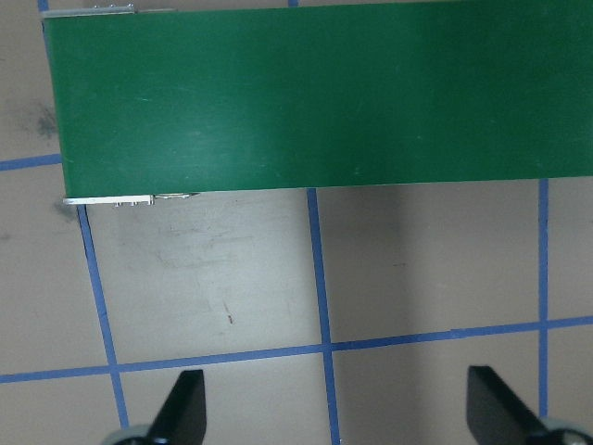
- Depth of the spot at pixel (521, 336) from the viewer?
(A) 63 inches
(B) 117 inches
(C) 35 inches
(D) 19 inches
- (D) 19 inches
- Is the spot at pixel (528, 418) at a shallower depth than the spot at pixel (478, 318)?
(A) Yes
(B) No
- (A) Yes
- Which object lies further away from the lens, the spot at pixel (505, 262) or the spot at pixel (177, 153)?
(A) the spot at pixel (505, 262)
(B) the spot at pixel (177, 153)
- (A) the spot at pixel (505, 262)
